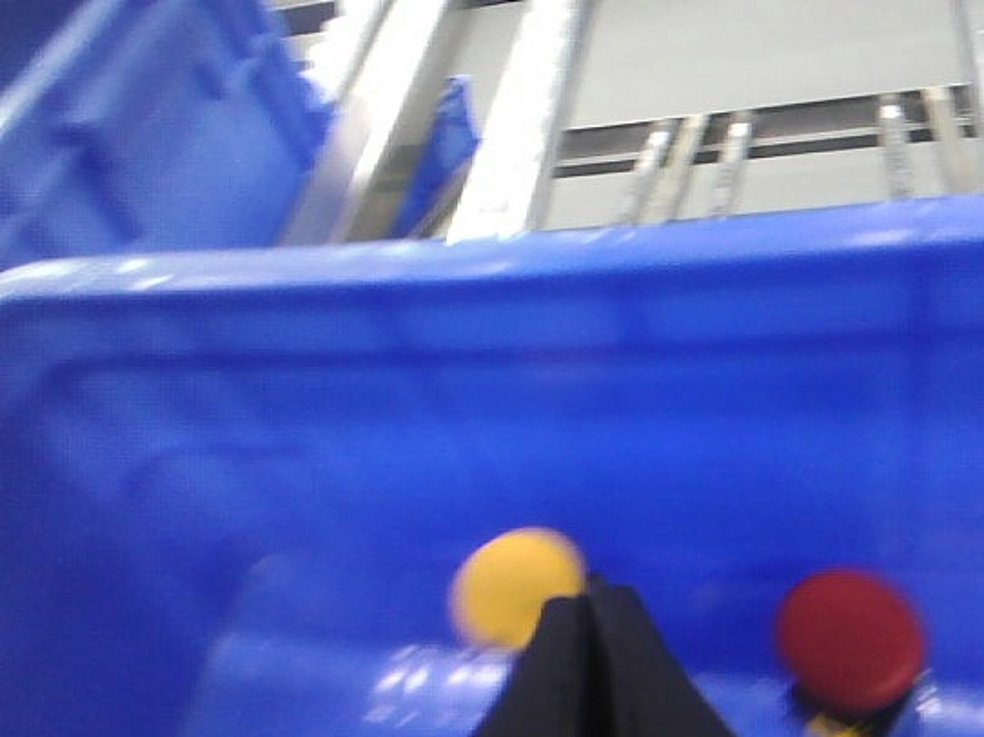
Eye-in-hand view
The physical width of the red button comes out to 1.4 inches.
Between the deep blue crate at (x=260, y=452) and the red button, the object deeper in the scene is the deep blue crate.
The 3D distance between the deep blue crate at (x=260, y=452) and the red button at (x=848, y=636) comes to 8.2 inches.
